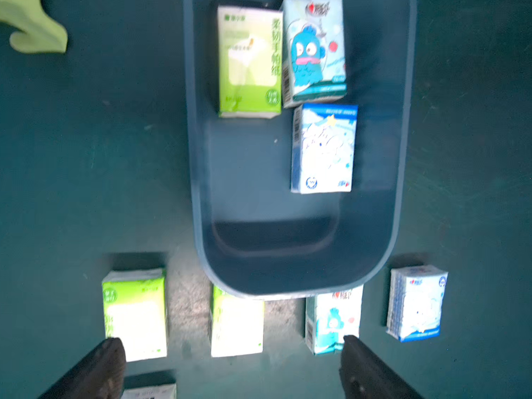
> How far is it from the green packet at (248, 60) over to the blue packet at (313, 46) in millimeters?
About 56 millimeters.
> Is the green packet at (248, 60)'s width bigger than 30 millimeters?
Yes.
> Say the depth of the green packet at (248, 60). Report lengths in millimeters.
About 184 millimeters.
